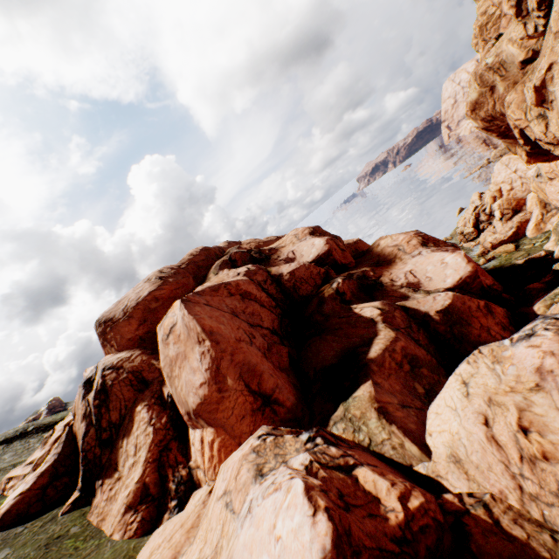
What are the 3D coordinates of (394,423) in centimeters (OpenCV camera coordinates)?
(529, 662, 1288)

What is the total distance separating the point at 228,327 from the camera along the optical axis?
21.7m

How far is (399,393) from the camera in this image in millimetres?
16125

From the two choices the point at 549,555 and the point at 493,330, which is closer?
the point at 549,555

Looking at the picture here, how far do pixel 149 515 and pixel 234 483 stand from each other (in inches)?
623

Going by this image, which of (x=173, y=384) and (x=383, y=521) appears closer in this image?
(x=383, y=521)

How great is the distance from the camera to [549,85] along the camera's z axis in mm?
18625

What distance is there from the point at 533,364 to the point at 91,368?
3981cm

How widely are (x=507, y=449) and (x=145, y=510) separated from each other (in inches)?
958

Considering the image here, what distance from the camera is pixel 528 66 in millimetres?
24109

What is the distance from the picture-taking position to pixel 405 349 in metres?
19.3

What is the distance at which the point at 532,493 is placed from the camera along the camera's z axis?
8578mm

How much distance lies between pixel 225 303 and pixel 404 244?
23.4 metres

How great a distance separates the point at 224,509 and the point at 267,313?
1884 cm

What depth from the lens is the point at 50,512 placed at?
25656 millimetres

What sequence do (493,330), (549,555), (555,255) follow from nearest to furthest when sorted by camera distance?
1. (549,555)
2. (493,330)
3. (555,255)

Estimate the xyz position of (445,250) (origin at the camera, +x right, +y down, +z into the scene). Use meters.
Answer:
(17.93, -3.15, 30.12)

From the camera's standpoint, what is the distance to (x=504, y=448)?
9.45m

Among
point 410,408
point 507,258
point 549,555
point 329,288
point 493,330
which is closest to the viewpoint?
point 549,555

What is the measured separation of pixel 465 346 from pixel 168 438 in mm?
25838

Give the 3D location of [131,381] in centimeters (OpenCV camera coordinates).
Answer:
(-1439, 989, 2717)

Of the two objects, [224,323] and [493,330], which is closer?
[224,323]

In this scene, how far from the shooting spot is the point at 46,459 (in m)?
29.8
